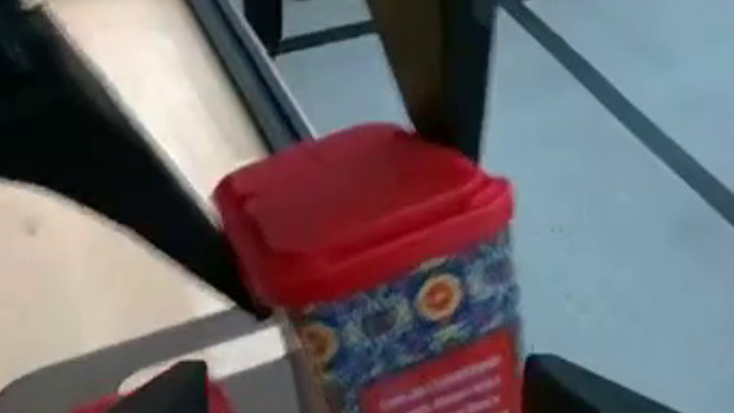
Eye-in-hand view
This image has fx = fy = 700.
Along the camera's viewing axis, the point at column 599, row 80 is one hundred eighty-eight centimetres out.
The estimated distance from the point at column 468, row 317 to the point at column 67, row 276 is twenty-four centimetres.
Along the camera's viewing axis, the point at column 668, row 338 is one hundred thirty-two centimetres out.
